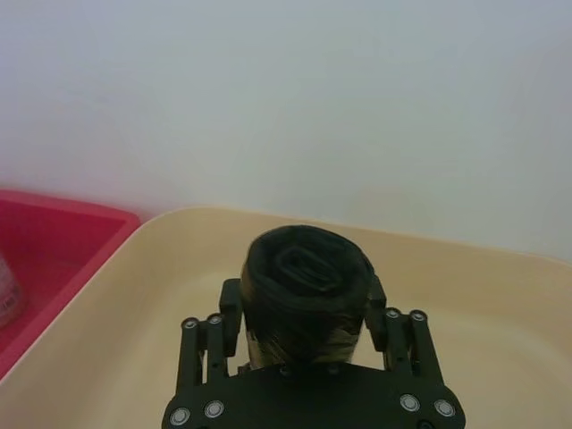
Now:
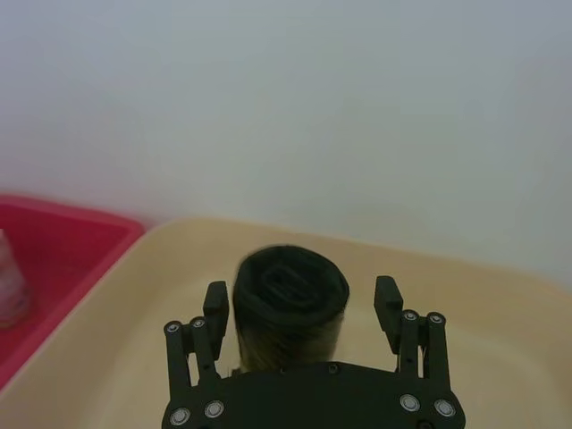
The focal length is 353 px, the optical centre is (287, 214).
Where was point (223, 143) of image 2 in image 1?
[222, 127]
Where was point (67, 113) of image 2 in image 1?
[54, 98]
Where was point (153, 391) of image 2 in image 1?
[154, 389]
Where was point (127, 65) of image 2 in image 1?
[117, 44]
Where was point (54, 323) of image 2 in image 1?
[47, 320]
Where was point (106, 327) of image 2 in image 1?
[103, 324]
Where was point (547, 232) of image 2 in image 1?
out of view
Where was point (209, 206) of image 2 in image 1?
[208, 195]
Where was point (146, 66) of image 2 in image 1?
[137, 44]
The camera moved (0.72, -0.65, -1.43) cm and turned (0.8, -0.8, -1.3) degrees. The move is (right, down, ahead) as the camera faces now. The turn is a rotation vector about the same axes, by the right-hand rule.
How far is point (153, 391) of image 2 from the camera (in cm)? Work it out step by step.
Match in image 1: (154, 389)
Lens distortion: small
With the camera's turn undone = (154, 389) rotated by (-0.8, 0.8, 1.3) degrees = (155, 391)
Shift in x = 155 − 153 = 2 px, too small to triangulate
Depth ≈ 25.9 cm
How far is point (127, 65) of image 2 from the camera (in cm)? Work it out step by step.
Match in image 1: (117, 44)
Lens distortion: small
With the camera's turn undone = (117, 44) rotated by (-0.8, 0.8, 1.3) degrees = (128, 47)
Shift in y = 47 − 65 = -18 px
Pixels from centre = 47 − 214 = -167 px
Depth = (focal length × move down − pixels from centre × move ahead) / shift = (353 × (-0.65) − (-167) × (-1.43)) / (-18) = (-229.45 − 238.81) / (-18) = -468.26 / (-18) = 26.0 cm
